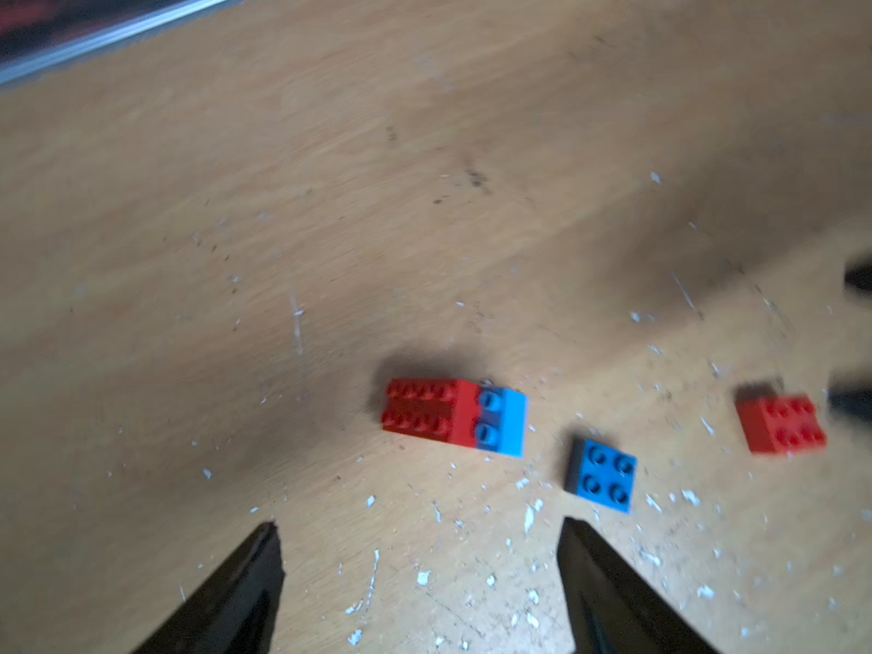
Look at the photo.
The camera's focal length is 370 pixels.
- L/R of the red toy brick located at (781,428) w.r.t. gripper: right
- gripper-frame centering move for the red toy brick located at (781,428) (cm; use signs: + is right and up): (22.5, -6.3)
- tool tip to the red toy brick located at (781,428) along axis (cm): 11.3
